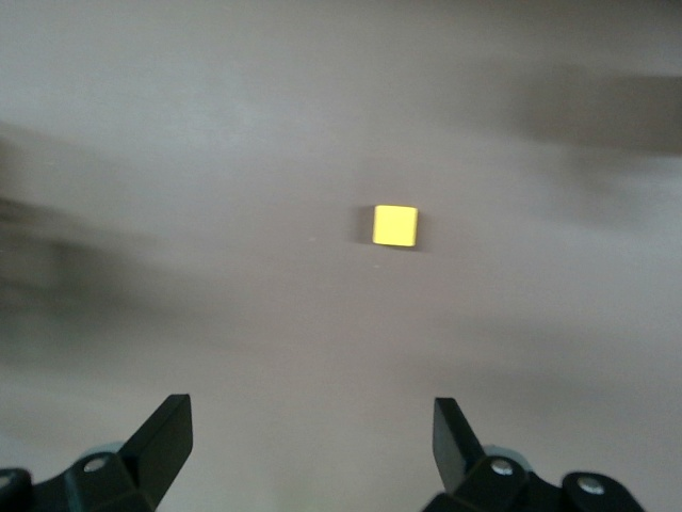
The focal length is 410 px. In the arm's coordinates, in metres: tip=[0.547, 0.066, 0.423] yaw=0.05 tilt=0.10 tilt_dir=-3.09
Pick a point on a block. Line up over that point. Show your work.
Block: at (394, 224)
Spot straight below the gripper: (362, 264)
Offset right in the image ≈ 0.045 m
Offset up in the image ≈ 0.058 m
Image right, in the arm's axes = (cos(yaw), sin(yaw)) = (cos(0.05), sin(0.05)) = (0.999, 0.050)
Image up, in the arm's axes = (-sin(yaw), cos(yaw)) = (-0.050, 0.999)
Move = offset right * image right + offset up * image up = 0.045 * (0.999, 0.050) + 0.058 * (-0.050, 0.999) = (0.042, 0.060) m
Goal = tip + move = (0.547, 0.066) + (0.042, 0.060) = (0.589, 0.126) m
Distance to move = sqrt(0.042^2 + 0.060^2) = 0.073 m
Lined up already (within 0.02 m)? 0.073 >= 0.02, so no
